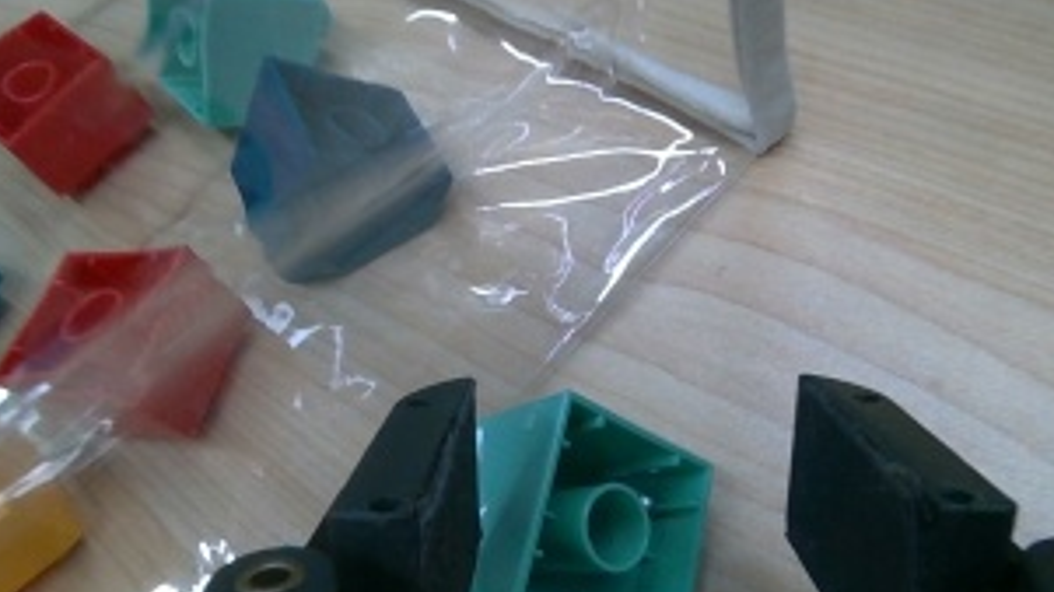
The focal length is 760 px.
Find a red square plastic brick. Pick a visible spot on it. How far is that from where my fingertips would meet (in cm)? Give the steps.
Where the fingertips would meet: at (633, 426), depth ≈ 11.2 cm
Red square plastic brick: at (36, 89), depth ≈ 18.6 cm
Forward = object depth - fingertip depth = 18.6 - 11.2 = 7.4 cm
Right of the fingertips ≈ -14.1 cm
Down from the fingertips ≈ -7.9 cm
Distance = √(forward² + right² + down²) = √(7.4² + (-14.1)² + (-7.9)²) = 17.8 cm
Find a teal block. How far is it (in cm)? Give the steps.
Location: (236, 15)
Edge pixels: (159, 45), (316, 45)
Apparent size = 316 - 159 = 157 px
True size ≈ 3.8 cm
Depth = focal length × true size / apparent size = 760 × 3.8 / 157 = 18.4 cm
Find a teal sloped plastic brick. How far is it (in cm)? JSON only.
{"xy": [593, 488], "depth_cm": 11.3}
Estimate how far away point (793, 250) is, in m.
0.150
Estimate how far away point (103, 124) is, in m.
0.184
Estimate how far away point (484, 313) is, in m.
0.156
